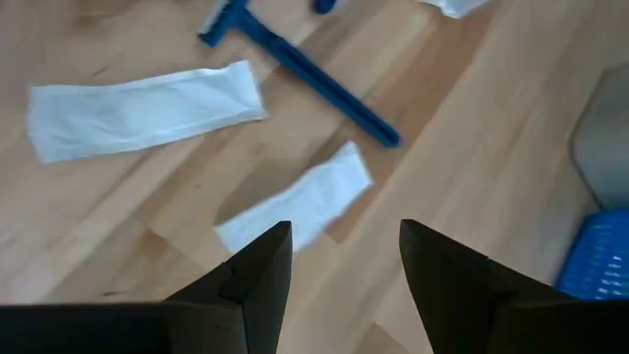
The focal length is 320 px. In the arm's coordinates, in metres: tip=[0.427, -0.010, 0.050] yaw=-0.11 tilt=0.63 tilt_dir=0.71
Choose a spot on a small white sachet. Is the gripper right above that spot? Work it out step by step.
Small white sachet: pixel (315, 201)
Spot straight below the gripper: (295, 222)
Offset right in the image: about 0.011 m
Offset up in the image: about 0.010 m
Image right, in the arm's axes = (cos(yaw), sin(yaw)) = (cos(-0.11), sin(-0.11)) = (0.994, -0.110)
Image up, in the arm's axes = (-sin(yaw), cos(yaw)) = (0.110, 0.994)
Move = offset right * image right + offset up * image up = 0.011 * (0.994, -0.110) + 0.010 * (0.110, 0.994) = (0.012, 0.009) m
Goal = tip + move = (0.427, -0.010) + (0.012, 0.009) = (0.439, -0.001) m
Length of the move = sqrt(0.012^2 + 0.009^2) = 0.015 m
Lined up (within 0.02 m)? 0.015 < 0.02, so yes
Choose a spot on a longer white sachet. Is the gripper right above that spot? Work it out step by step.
Longer white sachet: pixel (90, 121)
Spot straight below the gripper: (295, 222)
Offset right in the image: about -0.085 m
Offset up in the image: about 0.041 m
Image right, in the arm's axes = (cos(yaw), sin(yaw)) = (cos(-0.11), sin(-0.11)) = (0.994, -0.110)
Image up, in the arm's axes = (-sin(yaw), cos(yaw)) = (0.110, 0.994)
Move = offset right * image right + offset up * image up = -0.085 * (0.994, -0.110) + 0.041 * (0.110, 0.994) = (-0.080, 0.050) m
Goal = tip + move = (0.427, -0.010) + (-0.080, 0.050) = (0.347, 0.040) m
Length of the move = sqrt((-0.080)^2 + 0.050^2) = 0.094 m
Lined up (within 0.02 m)? 0.094 >= 0.02, so no
